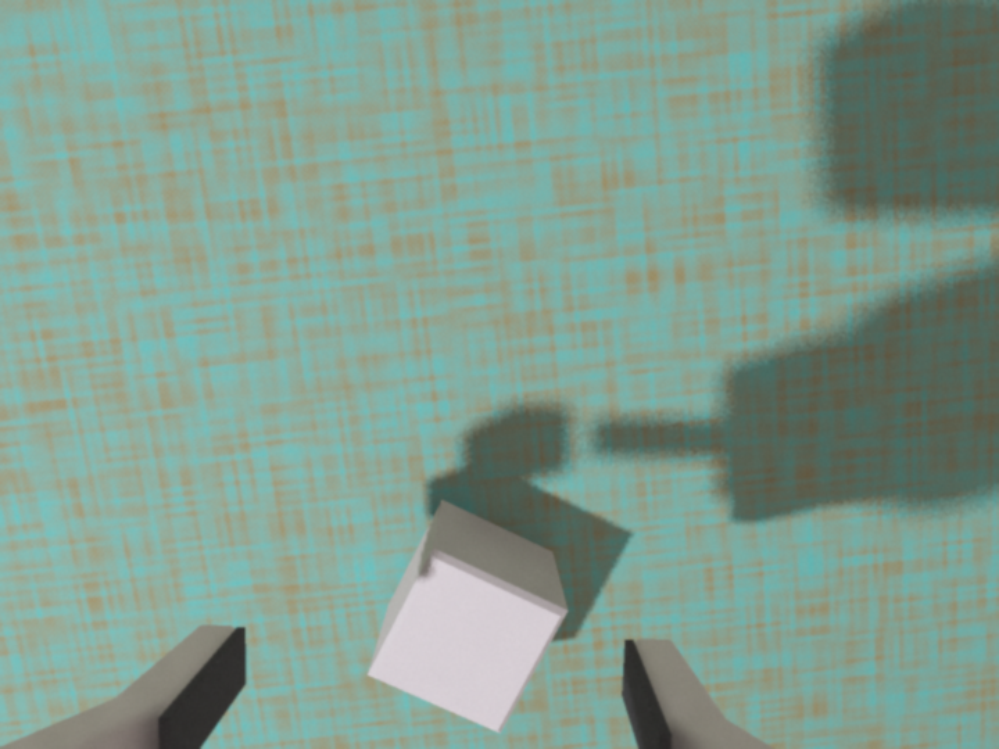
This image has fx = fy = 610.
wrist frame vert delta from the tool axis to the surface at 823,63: Up 11.6 cm
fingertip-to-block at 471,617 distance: 2.4 cm
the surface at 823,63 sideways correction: Right 8.5 cm
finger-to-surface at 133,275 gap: 11.2 cm
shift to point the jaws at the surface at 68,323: Left 9.2 cm, then up 5.6 cm
